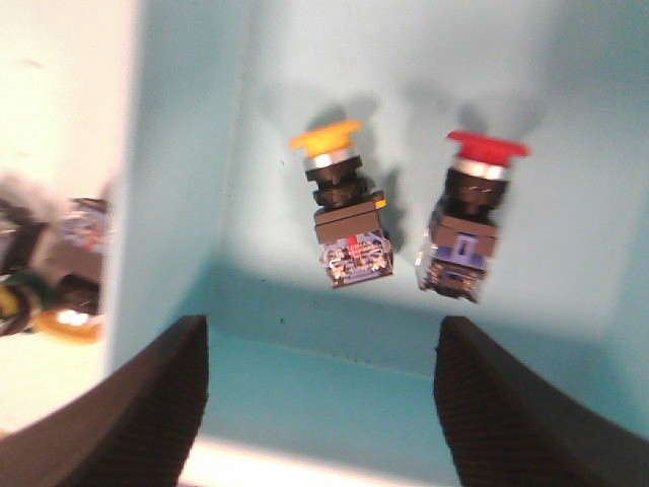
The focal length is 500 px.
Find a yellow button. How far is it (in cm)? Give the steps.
Location: (328, 139)
Edge pixels: (323, 127), (331, 151)
Apparent size = sqrt((331 - 323)^2 + (151 - 127)^2) = 25 px
True size ≈ 1.2 cm
Depth = focal length * true size / apparent size = 500 * 1.2 / 25 = 24.0 cm
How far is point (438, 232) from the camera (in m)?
0.24
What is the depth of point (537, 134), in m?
0.27
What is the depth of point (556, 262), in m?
0.27
